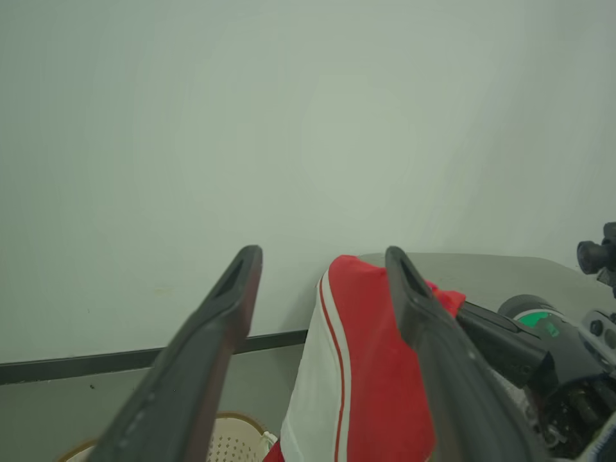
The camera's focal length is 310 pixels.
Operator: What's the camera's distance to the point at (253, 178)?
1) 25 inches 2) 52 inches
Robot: 1
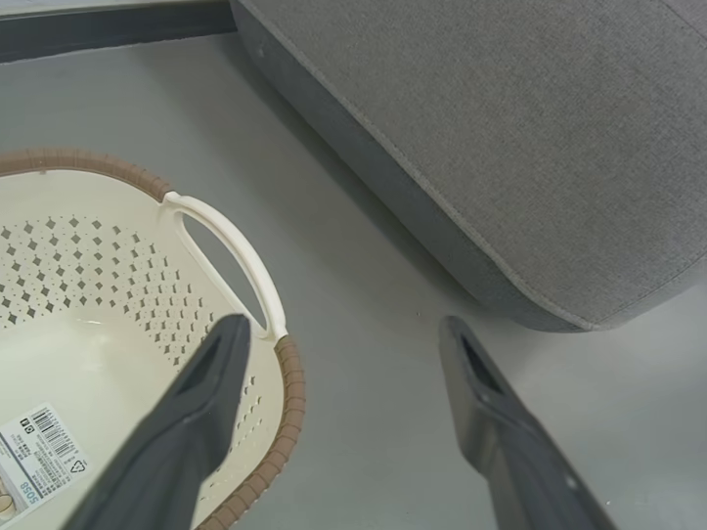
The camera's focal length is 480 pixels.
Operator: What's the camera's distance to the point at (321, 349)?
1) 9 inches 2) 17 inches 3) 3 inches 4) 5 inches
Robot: 2
